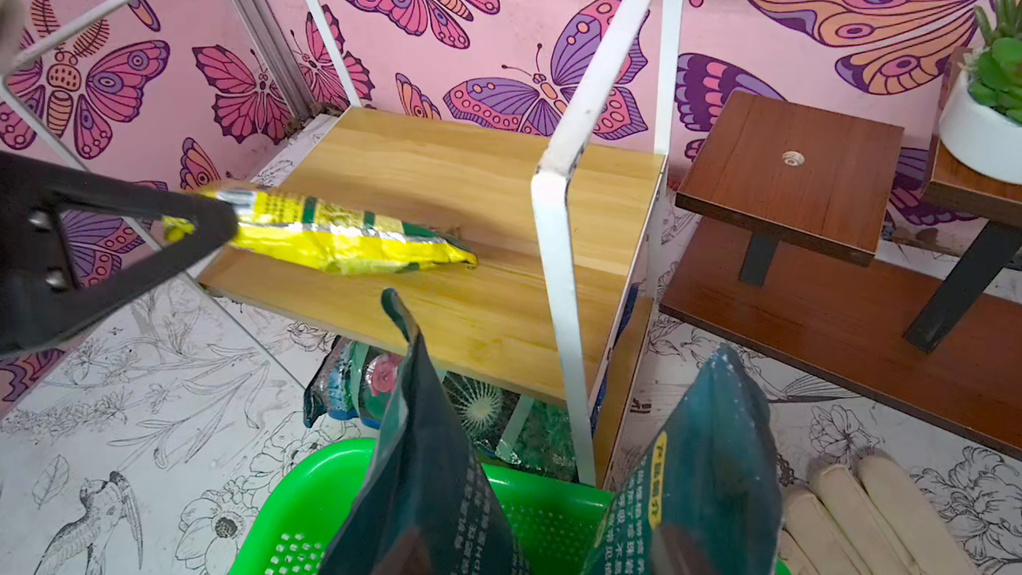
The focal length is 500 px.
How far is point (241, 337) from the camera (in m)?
0.586
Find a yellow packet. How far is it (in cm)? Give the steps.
Location: (320, 235)
Endpoints: (324, 271), (341, 208)
Apparent size = sqrt((341 - 324)^2 + (271 - 208)^2) = 65 px
Real size ≈ 3.0 cm
Distance from the camera = focal length * real size / apparent size = 500 * 3.0 / 65 = 23.1 cm
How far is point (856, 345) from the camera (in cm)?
48.0
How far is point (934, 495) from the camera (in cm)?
41.0
